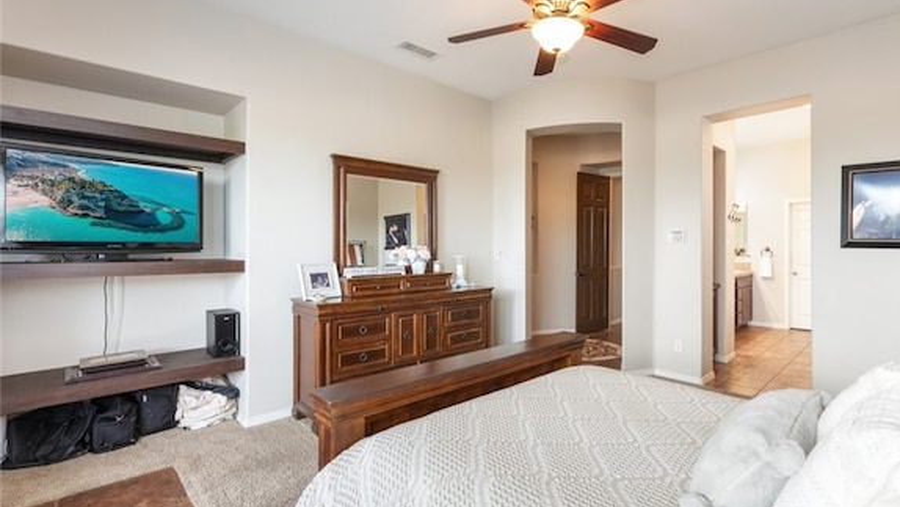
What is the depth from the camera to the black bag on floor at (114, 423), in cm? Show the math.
Edges: (114, 395), (114, 450)
Physical size parallel to the image plane ≈ 35.5 cm
Size in pixels = 450 - 395 = 55 px
Focal length ≈ 430 px
Depth = focal length × physical size / size in pixels = 430 × 35.5 / 55 = 277.5 cm
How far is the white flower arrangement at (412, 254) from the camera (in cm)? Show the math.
Edges: (392, 256), (430, 251)
Physical size parallel to the image plane ≈ 35.2 cm
Size in pixels = √((430 - 392)² + (256 - 251)²) = 38 px
Depth = focal length × physical size / size in pixels = 430 × 35.2 / 38 = 398.3 cm
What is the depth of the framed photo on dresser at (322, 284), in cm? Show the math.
Edges: (300, 281), (339, 281)
Physical size parallel to the image plane ≈ 31.3 cm
Size in pixels = 339 - 300 = 39 px
Depth = focal length × physical size / size in pixels = 430 × 31.3 / 39 = 345.1 cm
